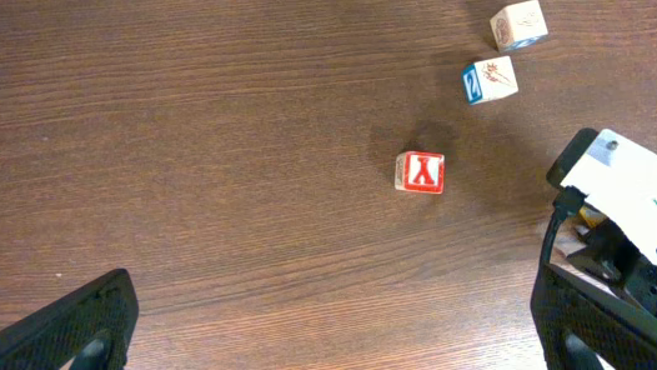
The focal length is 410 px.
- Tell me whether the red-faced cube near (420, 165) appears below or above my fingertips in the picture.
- Above.
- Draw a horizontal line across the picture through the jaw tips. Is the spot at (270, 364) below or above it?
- Below.
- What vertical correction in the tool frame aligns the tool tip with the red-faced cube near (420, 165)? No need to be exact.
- Down: 0.08 meters.
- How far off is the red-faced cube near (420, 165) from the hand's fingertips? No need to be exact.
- 0.23 meters.
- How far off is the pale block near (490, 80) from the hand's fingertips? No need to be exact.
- 0.27 meters.
